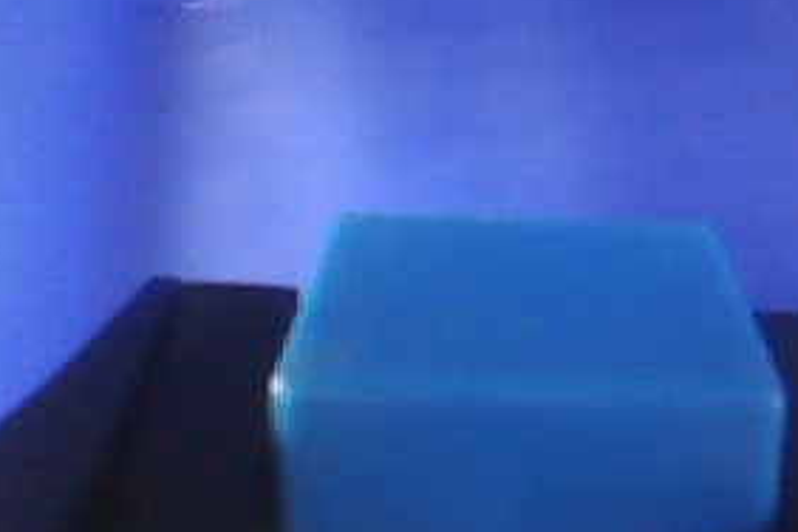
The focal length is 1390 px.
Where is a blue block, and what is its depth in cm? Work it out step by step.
Pixel: (530, 414)
Edges: (287, 513), (765, 521)
Apparent size = sqrt((765 - 287)^2 + (521 - 513)^2) = 478 px
Real size ≈ 3.1 cm
Distance = focal length * real size / apparent size = 1390 * 3.1 / 478 = 9.0 cm
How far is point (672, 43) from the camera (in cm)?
52.3
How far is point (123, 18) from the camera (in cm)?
51.5
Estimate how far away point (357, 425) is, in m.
0.091
